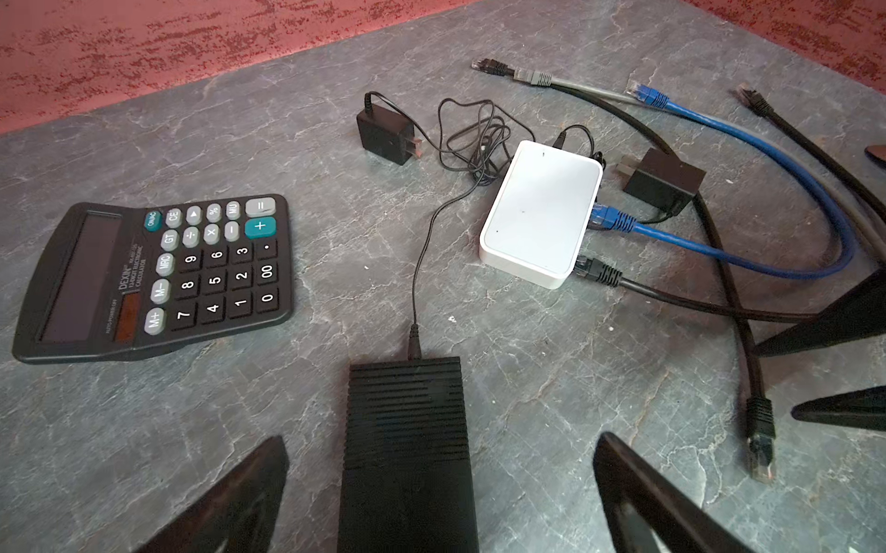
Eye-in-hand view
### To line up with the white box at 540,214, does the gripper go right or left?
right

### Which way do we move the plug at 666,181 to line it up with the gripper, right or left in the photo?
left

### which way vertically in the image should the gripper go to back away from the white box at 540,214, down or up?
down

